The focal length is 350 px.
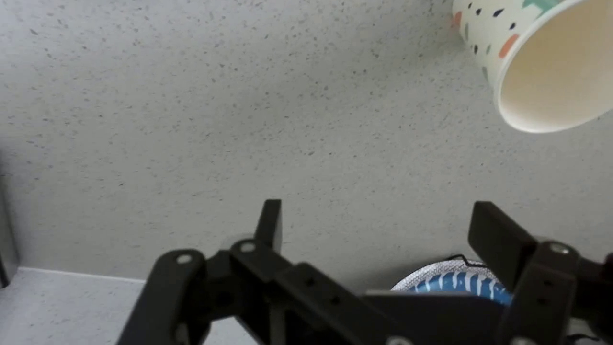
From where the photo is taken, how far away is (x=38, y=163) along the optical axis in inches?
14.07

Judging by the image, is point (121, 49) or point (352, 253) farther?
point (352, 253)

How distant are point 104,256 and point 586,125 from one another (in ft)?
1.991

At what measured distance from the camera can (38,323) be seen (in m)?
0.453

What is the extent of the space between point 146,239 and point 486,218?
1.437ft

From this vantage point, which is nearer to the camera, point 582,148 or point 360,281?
point 582,148

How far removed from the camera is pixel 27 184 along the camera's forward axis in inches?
14.86

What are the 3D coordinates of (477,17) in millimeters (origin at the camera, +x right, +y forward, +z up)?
(112, 233, 103)

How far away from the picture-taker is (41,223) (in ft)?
1.394

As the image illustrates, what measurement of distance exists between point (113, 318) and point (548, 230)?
0.630 meters

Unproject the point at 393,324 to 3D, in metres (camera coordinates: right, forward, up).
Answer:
(0.018, 0.074, -0.032)

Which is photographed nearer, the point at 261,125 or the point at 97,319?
the point at 261,125

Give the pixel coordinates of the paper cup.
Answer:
(536, 62)

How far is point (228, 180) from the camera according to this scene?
39.6 centimetres

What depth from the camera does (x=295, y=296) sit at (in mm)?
85

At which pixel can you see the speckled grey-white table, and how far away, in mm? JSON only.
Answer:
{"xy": [307, 120], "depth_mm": 341}

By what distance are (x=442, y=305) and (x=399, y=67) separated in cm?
25.4

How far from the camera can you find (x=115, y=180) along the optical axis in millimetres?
383

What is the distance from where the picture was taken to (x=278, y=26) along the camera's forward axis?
27.3 centimetres
